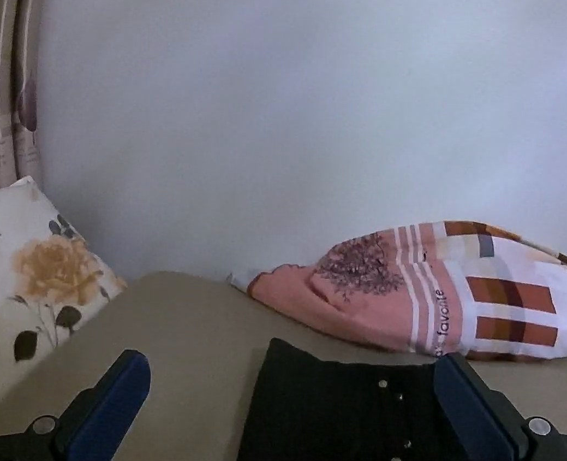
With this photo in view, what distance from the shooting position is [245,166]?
2.164ft

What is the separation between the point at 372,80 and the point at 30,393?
2.414ft

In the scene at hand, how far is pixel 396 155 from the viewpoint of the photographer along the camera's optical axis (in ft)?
1.90

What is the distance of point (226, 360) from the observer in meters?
0.44

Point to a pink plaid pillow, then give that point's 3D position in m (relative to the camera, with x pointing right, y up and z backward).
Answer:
(497,306), at (0.322, -0.109, -0.419)

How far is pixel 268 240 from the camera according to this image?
0.70 m

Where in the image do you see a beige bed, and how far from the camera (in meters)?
(192, 322), 0.515 meters

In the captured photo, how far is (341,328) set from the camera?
0.48 meters

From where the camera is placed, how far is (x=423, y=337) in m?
0.43

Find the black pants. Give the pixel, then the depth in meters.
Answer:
[345, 437], 0.309 meters

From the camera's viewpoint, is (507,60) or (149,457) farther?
(507,60)

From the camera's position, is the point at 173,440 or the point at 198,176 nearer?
the point at 173,440

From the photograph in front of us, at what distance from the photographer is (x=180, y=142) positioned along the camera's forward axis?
678 mm

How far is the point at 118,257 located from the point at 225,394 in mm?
596

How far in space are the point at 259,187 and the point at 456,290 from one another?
41.5 centimetres

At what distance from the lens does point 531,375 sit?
38.4 centimetres

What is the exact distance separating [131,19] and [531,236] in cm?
98.3

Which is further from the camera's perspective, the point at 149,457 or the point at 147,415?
the point at 147,415

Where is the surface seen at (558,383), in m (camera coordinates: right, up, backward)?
(0.444, -0.237, -0.360)

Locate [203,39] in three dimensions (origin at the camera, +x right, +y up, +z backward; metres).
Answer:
(-0.163, 0.390, -0.587)
